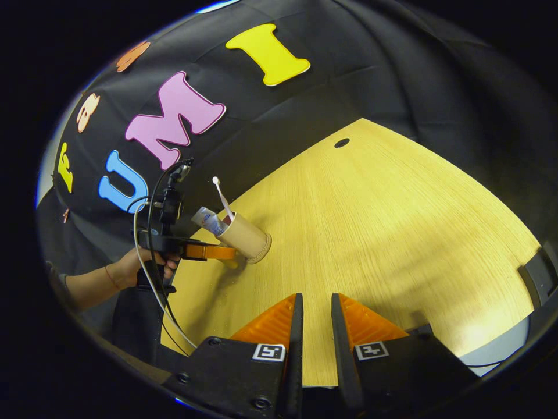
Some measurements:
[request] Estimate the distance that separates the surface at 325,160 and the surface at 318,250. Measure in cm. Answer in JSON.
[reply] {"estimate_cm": 32.0}
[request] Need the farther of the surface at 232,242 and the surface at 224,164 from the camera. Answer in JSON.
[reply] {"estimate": "surface at 224,164"}
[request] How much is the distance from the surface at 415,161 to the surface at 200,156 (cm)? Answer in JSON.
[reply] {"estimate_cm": 67.2}
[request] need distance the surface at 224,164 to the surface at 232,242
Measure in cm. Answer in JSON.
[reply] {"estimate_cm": 42.1}
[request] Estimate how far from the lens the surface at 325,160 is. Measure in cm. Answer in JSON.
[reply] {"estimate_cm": 50.4}
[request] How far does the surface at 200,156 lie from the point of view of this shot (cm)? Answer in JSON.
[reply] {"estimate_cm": 64.0}
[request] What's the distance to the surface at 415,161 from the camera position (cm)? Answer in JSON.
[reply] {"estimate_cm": 26.1}
